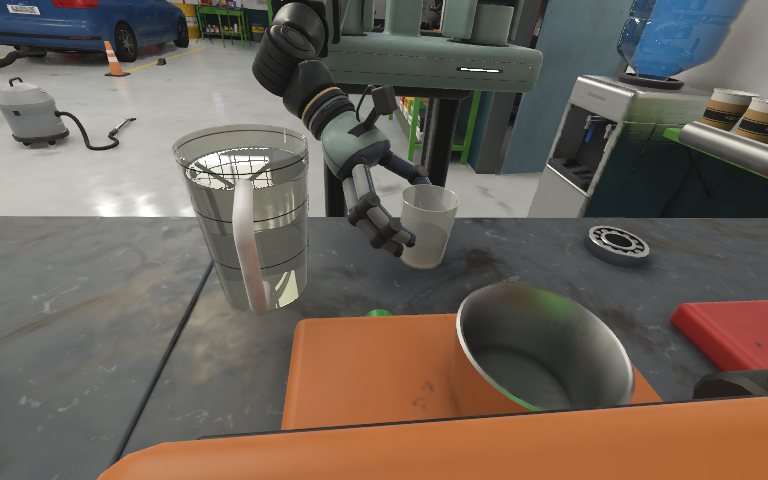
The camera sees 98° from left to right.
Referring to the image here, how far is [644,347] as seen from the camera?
31.6cm

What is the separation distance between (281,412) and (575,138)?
1.463m

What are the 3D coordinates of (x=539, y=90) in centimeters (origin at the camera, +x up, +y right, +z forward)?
(114.1, 118.7, 256.9)

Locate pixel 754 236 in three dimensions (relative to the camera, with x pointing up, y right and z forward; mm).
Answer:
(5, 560, 509)

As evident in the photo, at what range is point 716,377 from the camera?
106mm

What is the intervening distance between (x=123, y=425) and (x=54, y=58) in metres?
8.862

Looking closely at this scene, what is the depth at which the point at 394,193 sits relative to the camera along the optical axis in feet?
8.239

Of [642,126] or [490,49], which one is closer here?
[490,49]

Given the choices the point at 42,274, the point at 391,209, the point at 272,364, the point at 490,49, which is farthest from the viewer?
the point at 391,209

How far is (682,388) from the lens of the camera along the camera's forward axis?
28.2cm

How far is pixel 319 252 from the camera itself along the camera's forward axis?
1.323 ft

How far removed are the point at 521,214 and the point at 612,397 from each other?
7.876ft

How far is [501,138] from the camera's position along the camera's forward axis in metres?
2.769

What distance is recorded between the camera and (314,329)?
22.0 cm

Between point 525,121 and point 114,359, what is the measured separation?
2957 millimetres

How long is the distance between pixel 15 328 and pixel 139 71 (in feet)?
23.379

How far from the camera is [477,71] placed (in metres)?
0.750

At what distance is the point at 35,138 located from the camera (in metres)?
2.705

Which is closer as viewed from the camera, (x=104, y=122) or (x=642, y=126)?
(x=642, y=126)

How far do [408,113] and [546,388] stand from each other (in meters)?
3.620

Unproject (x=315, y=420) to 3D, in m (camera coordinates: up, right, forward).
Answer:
(-0.092, -0.035, 0.172)

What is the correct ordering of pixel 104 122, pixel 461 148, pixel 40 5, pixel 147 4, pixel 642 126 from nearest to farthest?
pixel 642 126 → pixel 461 148 → pixel 104 122 → pixel 40 5 → pixel 147 4

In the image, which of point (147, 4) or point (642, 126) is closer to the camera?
point (642, 126)
